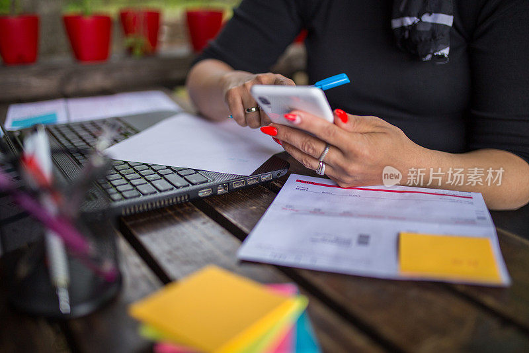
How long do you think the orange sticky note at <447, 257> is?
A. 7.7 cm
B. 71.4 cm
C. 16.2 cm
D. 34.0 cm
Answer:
A. 7.7 cm
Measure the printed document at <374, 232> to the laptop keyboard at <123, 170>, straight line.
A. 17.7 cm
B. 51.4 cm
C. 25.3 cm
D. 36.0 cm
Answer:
C. 25.3 cm
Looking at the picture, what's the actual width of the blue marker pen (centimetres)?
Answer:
1.1 cm
